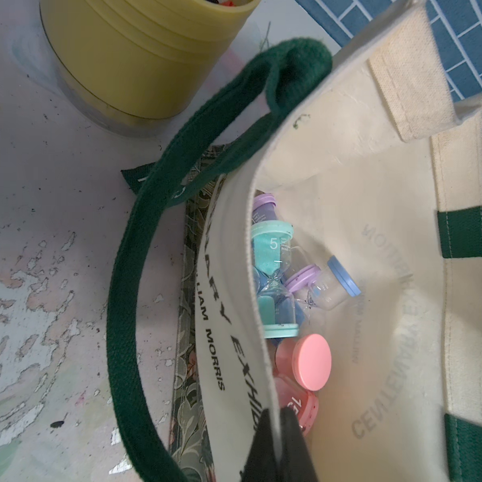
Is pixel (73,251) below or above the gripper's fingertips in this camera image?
Pixel (73,251) appears above the gripper's fingertips in the camera image.
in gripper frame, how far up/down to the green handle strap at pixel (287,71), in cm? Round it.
The TCP, moving up or down in the gripper's own frame to center on the green handle strap at pixel (287,71), needs to go 10 cm up.
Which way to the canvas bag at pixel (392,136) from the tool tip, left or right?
Right, as far as I can tell.
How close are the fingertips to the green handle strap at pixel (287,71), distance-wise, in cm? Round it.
Around 11 cm to the green handle strap at pixel (287,71).
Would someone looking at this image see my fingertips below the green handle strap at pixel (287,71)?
Yes.
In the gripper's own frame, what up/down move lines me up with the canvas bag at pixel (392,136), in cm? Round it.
The up/down offset of the canvas bag at pixel (392,136) from the tool axis, in gripper coordinates, is 7 cm up.
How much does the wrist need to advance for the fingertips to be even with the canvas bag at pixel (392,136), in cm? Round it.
It's 13 cm.
